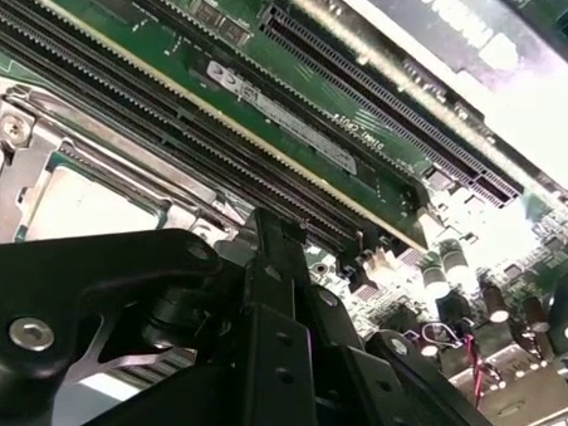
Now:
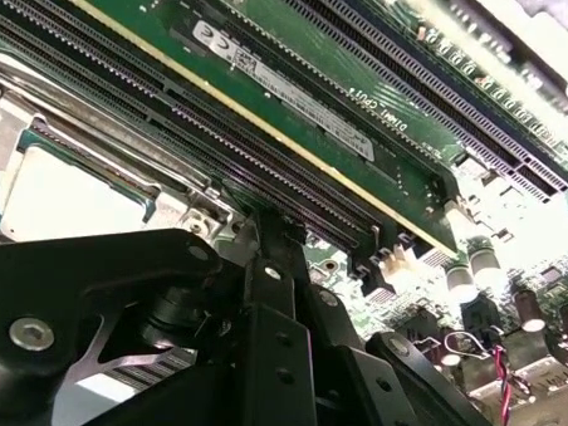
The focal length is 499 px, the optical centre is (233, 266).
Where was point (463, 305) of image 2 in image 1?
[438, 301]
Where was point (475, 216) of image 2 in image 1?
[445, 222]
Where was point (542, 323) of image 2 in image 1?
[506, 314]
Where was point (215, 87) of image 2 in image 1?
[224, 114]
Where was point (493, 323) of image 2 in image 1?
[464, 316]
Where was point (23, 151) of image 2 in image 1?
[51, 170]
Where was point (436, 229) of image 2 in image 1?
[411, 231]
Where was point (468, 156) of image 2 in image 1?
[435, 170]
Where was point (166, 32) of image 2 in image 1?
[186, 71]
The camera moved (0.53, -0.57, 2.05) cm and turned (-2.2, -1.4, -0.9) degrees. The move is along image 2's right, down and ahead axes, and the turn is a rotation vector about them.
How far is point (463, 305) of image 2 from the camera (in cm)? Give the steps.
Same point in image 1: (438, 301)
Lens distortion: small
Corrected for the turn = (438, 301) rotated by (2.2, 1.4, 0.9) degrees = (452, 285)
Disparity in y = 285 - 305 = -20 px
Pixels from centre = 285 - 266 = 19 px
Depth = (focal length * move down - pixels from centre * move ahead) / disparity = (499 * (-0.57) - 19 * 2.05) / (-20) = (-284.43 - 38.95) / (-20) = -323.38 / (-20) = 16.2 cm
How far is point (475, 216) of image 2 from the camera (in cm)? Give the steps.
Same point in image 1: (445, 222)
Lens distortion: small
Corrected for the turn = (445, 222) rotated by (2.2, 1.4, 0.9) degrees = (461, 206)
Disparity in x = 461 - 475 = -14 px
Pixels from centre = 461 - 233 = 228 px
Depth = (focal length * move right - pixels from centre * move ahead) / disparity = (499 * 0.53 - 228 * 2.05) / (-14) = (264.47 - 467.4) / (-14) = -202.93 / (-14) = 14.5 cm
